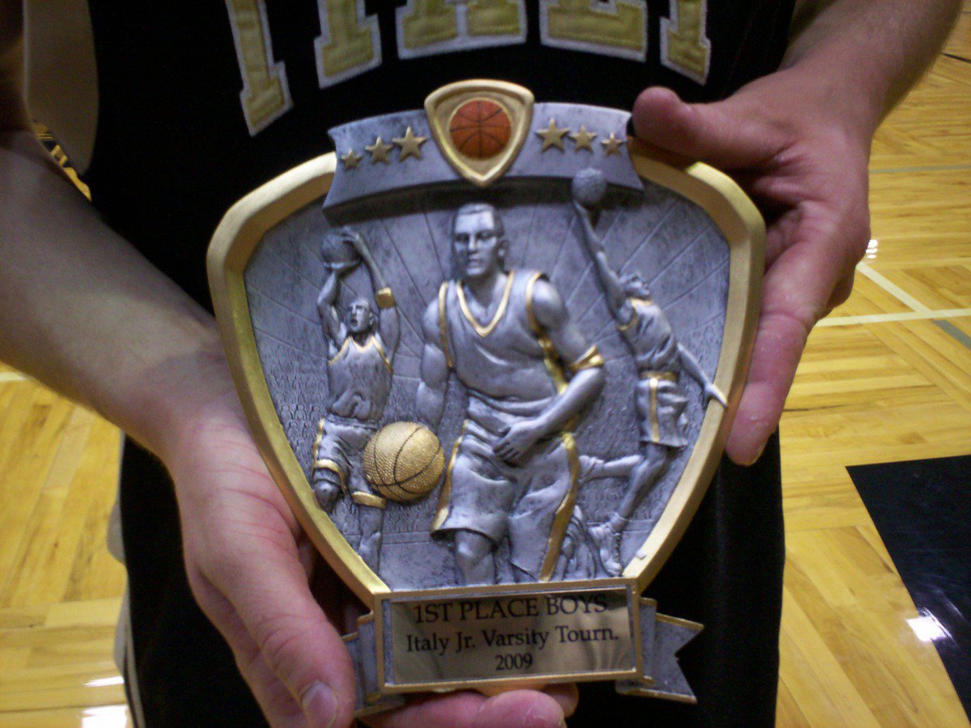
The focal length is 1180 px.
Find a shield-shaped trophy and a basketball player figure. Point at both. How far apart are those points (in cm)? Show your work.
Shield-shaped trophy: at (495, 382), depth ≈ 38.6 cm
Basketball player figure: at (505, 404), depth ≈ 38.5 cm
Difference across the image ≈ 0.8 cm
Depth difference = 38.6 - 38.5 = 0.1 cm
Distance = √(difference across the image² + depth difference²) = √(0.8² + 0.1²) = 0.8 cm
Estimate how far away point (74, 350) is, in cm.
39.2
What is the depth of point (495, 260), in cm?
38.2
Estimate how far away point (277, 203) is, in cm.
37.5
